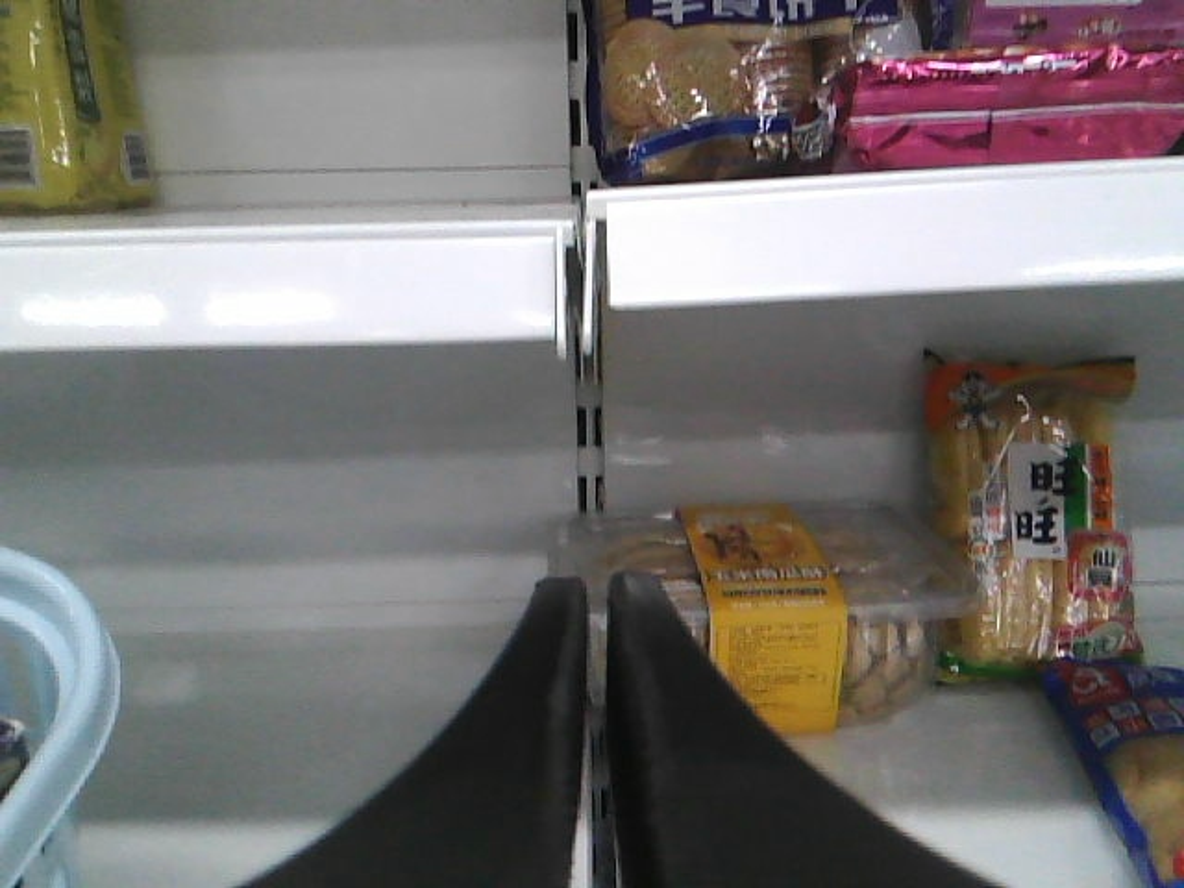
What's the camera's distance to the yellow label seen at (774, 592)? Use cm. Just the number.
50.1
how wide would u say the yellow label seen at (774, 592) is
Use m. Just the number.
0.074
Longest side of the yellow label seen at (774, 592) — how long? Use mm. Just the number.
149
